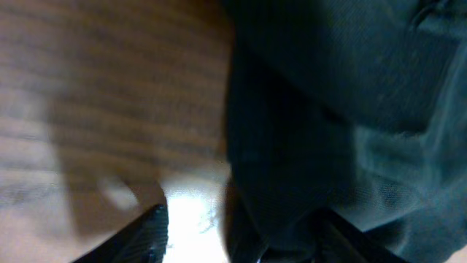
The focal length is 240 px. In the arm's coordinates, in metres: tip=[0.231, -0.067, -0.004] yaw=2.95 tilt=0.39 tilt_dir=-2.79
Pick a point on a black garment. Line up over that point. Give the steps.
Black garment: at (347, 106)
Spot straight below the gripper: (224, 201)
Error right in the image ~ 0.055 m
Error up in the image ~ 0.041 m
Image right, in the arm's axes = (cos(yaw), sin(yaw)) = (cos(2.95), sin(2.95)) = (-0.982, 0.190)
Image up, in the arm's axes = (-sin(yaw), cos(yaw)) = (-0.190, -0.982)
Move = error right * image right + error up * image up = 0.055 * (-0.982, 0.190) + 0.041 * (-0.190, -0.982) = (-0.062, -0.030) m
Goal = tip + move = (0.231, -0.067) + (-0.062, -0.030) = (0.169, -0.097) m
Length of the move = sqrt((-0.062)**2 + (-0.030)**2) = 0.069 m
Lined up already (within 0.02 m)? 0.069 >= 0.02, so no
